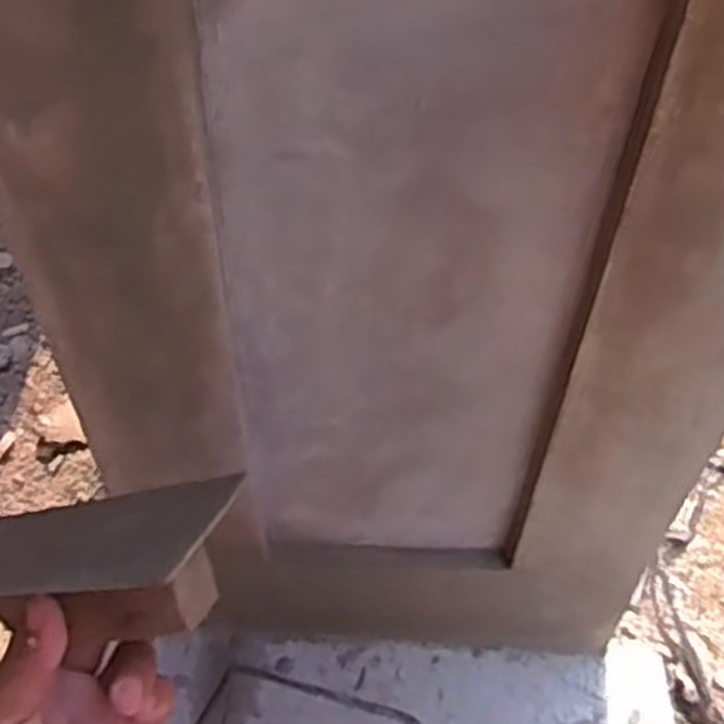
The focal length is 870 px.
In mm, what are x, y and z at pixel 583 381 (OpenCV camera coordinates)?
(130, 8, 529)

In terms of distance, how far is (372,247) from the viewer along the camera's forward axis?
46.0cm

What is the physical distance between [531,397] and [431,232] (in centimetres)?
16.1

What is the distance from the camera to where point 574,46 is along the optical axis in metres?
0.364

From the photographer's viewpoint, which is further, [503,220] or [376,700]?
[376,700]

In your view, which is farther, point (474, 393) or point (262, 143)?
point (474, 393)

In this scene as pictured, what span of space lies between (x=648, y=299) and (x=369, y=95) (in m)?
0.187

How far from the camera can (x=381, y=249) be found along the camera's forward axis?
18.15 inches

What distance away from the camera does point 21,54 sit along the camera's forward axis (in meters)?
0.354

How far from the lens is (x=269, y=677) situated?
804 millimetres

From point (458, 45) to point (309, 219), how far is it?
0.122m

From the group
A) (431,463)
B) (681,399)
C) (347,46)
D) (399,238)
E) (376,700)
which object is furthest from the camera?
(376,700)

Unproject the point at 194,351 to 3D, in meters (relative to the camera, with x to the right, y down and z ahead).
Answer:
(-0.100, -0.008, 0.511)

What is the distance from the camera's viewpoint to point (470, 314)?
505 mm

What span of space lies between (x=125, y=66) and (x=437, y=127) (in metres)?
0.144

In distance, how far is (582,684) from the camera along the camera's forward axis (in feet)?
2.697

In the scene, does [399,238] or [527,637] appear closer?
[399,238]

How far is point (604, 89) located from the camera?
14.98 inches

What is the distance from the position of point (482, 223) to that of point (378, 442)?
21.2cm

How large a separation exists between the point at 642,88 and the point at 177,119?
20.7 cm

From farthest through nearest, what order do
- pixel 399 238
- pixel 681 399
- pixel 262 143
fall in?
1. pixel 681 399
2. pixel 399 238
3. pixel 262 143

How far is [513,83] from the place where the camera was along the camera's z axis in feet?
1.242

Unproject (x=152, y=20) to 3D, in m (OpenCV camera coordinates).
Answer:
(-0.086, -0.141, 0.337)
